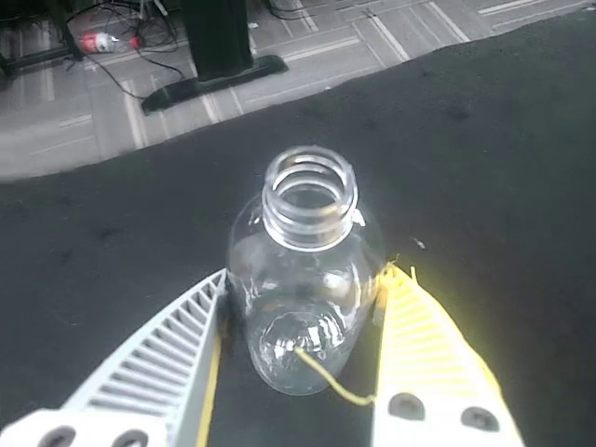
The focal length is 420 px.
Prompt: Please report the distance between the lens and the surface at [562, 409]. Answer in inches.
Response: About 8.4 in

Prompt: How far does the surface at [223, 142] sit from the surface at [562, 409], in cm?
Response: About 26.7 cm

